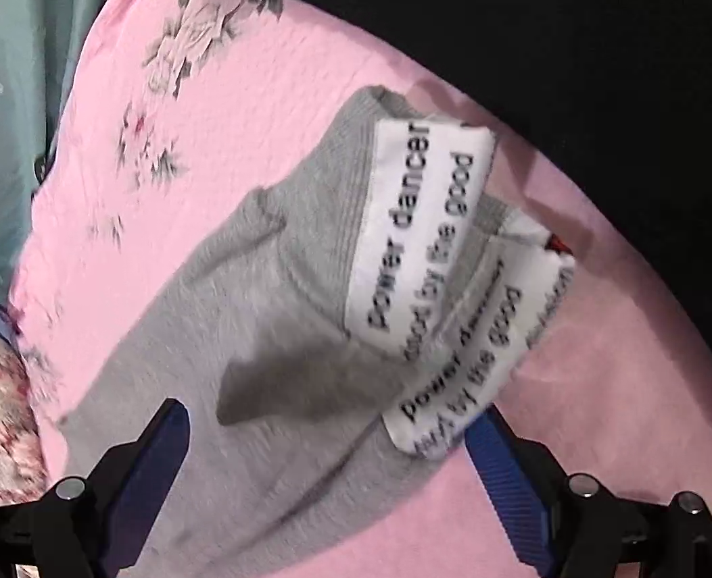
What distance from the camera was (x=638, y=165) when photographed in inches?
3.32

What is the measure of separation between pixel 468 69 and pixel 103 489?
0.162 meters

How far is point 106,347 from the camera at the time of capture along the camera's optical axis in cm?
35.0

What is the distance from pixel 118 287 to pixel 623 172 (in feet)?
1.253

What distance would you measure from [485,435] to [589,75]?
100 millimetres

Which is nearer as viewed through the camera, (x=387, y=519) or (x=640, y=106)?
(x=640, y=106)

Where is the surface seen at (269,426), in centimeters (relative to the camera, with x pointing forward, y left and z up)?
(15.6, 3.4, -5.4)

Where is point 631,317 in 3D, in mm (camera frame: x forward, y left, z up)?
(94, -74, -7)

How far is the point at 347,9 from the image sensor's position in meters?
0.175

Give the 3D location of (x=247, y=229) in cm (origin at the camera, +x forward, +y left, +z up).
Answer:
(16.7, 4.5, 2.5)

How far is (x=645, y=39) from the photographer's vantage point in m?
0.071

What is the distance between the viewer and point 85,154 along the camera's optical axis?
0.422 metres

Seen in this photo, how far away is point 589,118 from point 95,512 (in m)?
0.150

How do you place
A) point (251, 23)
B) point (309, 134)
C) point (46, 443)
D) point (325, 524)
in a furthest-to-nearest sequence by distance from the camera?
point (46, 443) > point (251, 23) > point (309, 134) > point (325, 524)

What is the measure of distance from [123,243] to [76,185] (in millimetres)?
199

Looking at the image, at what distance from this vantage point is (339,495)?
0.139 meters

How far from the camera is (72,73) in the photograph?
43.7 centimetres

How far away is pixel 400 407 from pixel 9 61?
66.0 centimetres

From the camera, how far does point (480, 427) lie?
0.102m

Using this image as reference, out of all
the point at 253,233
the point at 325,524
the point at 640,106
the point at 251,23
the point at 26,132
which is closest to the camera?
the point at 640,106

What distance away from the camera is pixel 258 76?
0.232m

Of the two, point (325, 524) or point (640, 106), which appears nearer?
point (640, 106)

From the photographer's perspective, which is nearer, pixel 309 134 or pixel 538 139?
pixel 538 139
